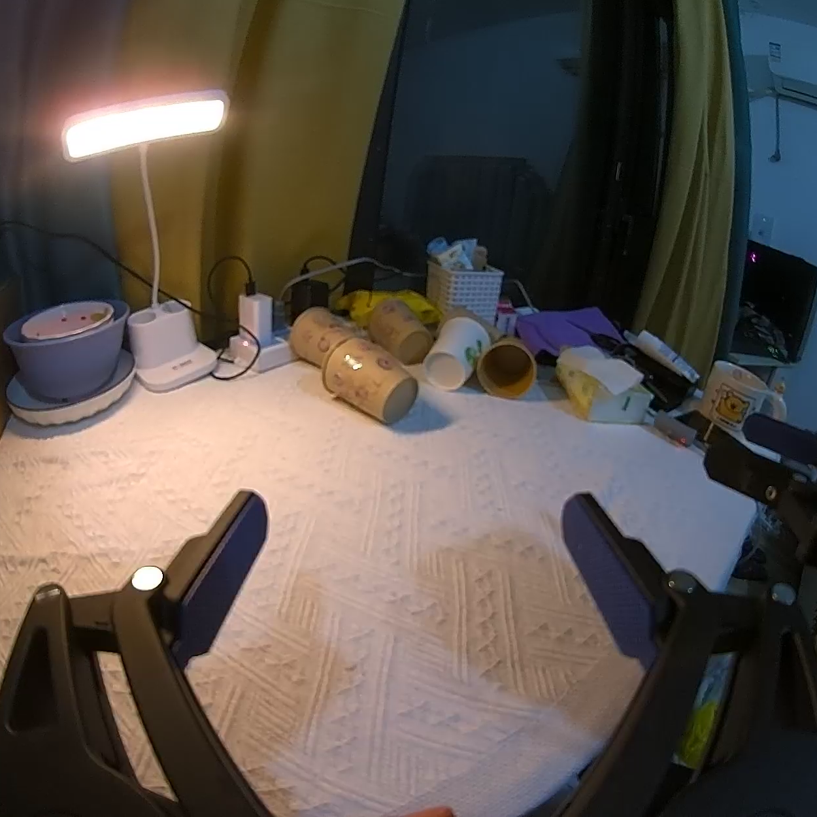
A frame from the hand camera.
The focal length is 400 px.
[request] Scanning the photo from its left edge to its right, does the centre come before or after the desk lamp at (169, 355)?
[reply] after
[request] Suppose someone exchanges the positions of the desk lamp at (169, 355) and the white cup at (463, 340); where would the desk lamp at (169, 355) sit relative to the white cup at (463, 340) in the photo, left or right?
[reply] right
